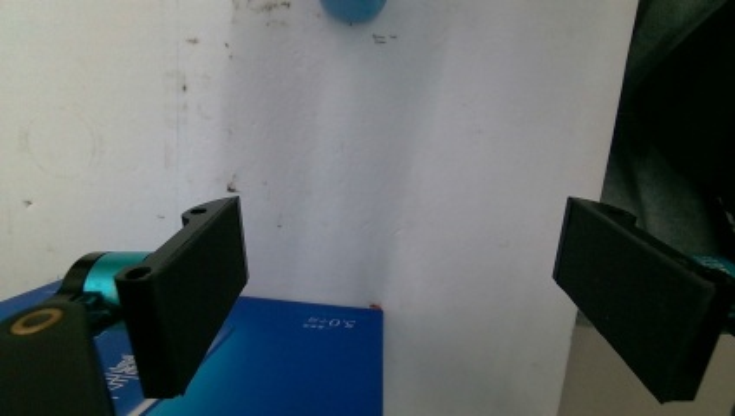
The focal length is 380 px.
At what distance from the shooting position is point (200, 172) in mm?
267

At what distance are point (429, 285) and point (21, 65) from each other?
12.80 inches

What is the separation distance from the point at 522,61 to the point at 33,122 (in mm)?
343

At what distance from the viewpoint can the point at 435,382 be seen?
285 millimetres

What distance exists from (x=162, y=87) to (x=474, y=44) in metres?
0.21

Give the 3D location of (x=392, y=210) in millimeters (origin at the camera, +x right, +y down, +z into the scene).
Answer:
(17, 2, 266)

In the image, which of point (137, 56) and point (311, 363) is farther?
point (137, 56)

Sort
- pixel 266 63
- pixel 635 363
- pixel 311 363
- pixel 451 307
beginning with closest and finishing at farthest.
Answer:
pixel 635 363 → pixel 311 363 → pixel 266 63 → pixel 451 307

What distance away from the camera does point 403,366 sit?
0.933 ft

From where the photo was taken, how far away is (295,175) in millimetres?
265

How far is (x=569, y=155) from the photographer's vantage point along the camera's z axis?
0.26m

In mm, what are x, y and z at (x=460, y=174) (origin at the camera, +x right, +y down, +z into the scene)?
(64, -23, 260)

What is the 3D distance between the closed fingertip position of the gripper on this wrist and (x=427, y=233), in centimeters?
15.8

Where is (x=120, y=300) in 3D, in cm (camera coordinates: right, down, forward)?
(-4.5, 1.7, 6.7)

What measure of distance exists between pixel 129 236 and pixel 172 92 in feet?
0.36

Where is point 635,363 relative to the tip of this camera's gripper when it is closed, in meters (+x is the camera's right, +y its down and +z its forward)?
(0.045, 0.024, -0.038)

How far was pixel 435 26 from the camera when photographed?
0.804 feet

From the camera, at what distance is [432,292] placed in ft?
0.90

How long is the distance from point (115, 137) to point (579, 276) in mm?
297

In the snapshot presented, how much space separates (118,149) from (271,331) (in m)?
0.17

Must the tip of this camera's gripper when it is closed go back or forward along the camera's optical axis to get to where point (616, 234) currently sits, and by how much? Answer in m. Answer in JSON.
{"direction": "back", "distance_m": 0.032}

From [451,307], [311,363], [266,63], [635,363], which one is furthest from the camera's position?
[451,307]

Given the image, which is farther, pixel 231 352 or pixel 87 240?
pixel 87 240

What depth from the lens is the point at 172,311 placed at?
71 millimetres

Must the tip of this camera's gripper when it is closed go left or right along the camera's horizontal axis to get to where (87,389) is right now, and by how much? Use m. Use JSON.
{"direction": "left", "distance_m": 0.046}

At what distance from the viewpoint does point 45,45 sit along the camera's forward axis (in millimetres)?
258

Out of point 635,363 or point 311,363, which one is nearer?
point 635,363
